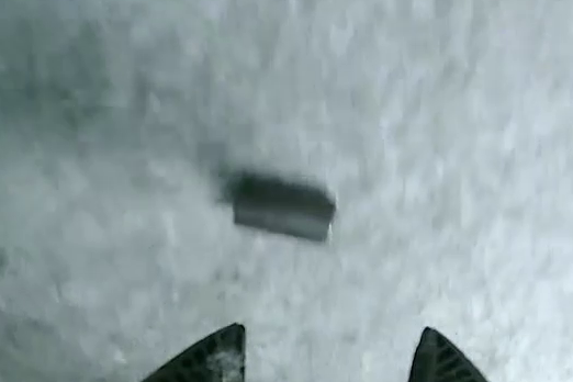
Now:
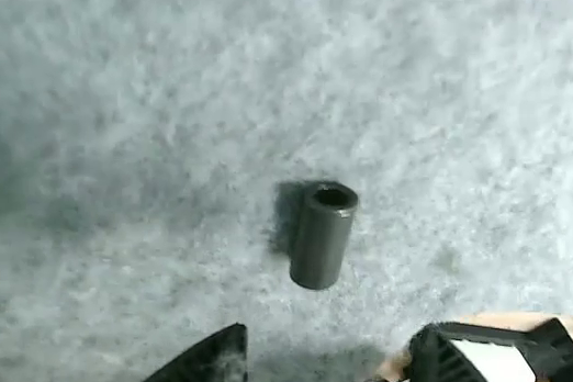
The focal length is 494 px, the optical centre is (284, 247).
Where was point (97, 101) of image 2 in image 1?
[220, 165]
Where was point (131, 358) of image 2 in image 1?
[135, 359]
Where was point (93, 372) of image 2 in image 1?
[99, 360]
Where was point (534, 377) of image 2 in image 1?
out of view
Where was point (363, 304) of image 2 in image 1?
[335, 381]
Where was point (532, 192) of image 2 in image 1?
[489, 339]
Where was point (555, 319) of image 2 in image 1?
out of view
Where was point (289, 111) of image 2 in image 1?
[343, 219]
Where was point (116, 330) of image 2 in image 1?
[137, 332]
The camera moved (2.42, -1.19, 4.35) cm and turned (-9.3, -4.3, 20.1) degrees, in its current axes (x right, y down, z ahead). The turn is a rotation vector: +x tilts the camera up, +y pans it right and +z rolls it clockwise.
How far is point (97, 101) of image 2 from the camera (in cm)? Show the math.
Same point in image 1: (220, 165)
Lens distortion: small
Without the rotation = (220, 165) rotated by (9.3, 4.3, -20.1) degrees = (216, 104)
Shift in x = 216 - 97 = 119 px
Pixels from centre = 216 - 284 = -68 px
Depth = (focal length * move right - pixels from centre * move ahead) / shift = (494 * 2.42 - (-68) * 4.35) / 119 = (1195.48 - (-295.8)) / 119 = 1491.28 / 119 = 12.5 cm
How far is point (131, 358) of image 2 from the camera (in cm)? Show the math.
Same point in image 1: (135, 359)
Lens distortion: small
Without the rotation = (135, 359) rotated by (9.3, 4.3, -20.1) degrees = (209, 313)
Shift in x = 209 - 131 = 78 px
Pixels from centre = 209 - 284 = -75 px
Depth = (focal length * move right - pixels from centre * move ahead) / shift = (494 * 2.42 - (-75) * 4.35) / 78 = (1195.48 - (-326.25)) / 78 = 1521.73 / 78 = 19.5 cm
